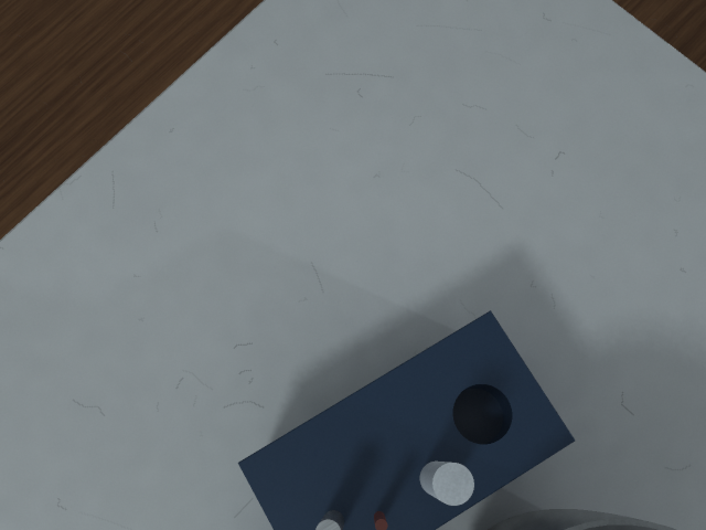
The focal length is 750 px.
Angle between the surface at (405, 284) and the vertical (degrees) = 90 deg
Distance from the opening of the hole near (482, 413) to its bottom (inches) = 0.8 inches
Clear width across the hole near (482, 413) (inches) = 0.9 inches
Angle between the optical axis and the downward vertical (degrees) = 14 deg
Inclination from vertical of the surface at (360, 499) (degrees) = 90 deg
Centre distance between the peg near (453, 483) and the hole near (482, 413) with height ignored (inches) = 1.2 inches
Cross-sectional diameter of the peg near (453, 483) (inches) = 0.5 inches
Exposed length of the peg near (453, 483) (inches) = 2.2 inches
